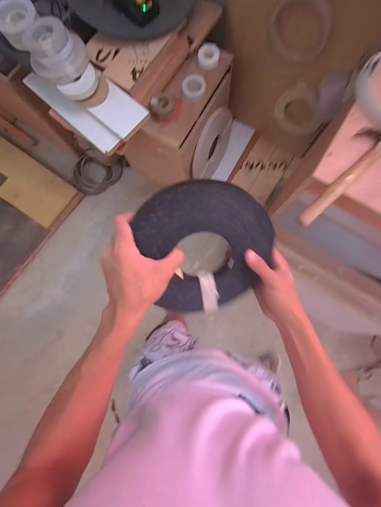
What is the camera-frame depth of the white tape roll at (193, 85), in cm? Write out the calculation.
Edges: (193, 74), (193, 99)
Real size parallel to the image plane ≈ 10.3 cm
Apparent size = 99 − 74 = 25 px
Focal length ≈ 240 px
Depth = focal length × real size ÷ apparent size = 240 × 10.3 ÷ 25 = 98.9 cm
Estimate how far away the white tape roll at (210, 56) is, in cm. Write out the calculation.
Edges: (208, 42), (208, 69)
Real size parallel to the image plane ≈ 11.2 cm
Apparent size = 69 − 42 = 27 px
Depth = focal length × real size ÷ apparent size = 240 × 11.2 ÷ 27 = 99.6 cm
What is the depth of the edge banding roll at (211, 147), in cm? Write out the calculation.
Edges: (224, 107), (200, 178)
Real size parallel to the image plane ≈ 41.4 cm
Apparent size = √((224 − 200)² + (178 − 107)²) = 75 px
Depth = focal length × real size ÷ apparent size = 240 × 41.4 ÷ 75 = 132.5 cm
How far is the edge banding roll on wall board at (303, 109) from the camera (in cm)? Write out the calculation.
Edges: (300, 83), (300, 136)
Real size parallel to the image plane ≈ 27.5 cm
Apparent size = 136 − 83 = 53 px
Depth = focal length × real size ÷ apparent size = 240 × 27.5 ÷ 53 = 124.5 cm
